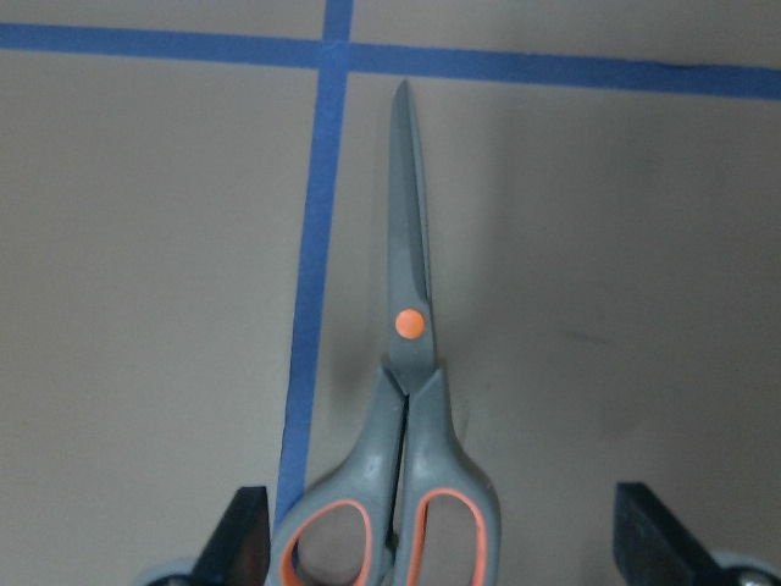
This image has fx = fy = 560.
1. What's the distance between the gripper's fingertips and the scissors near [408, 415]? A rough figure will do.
4 cm
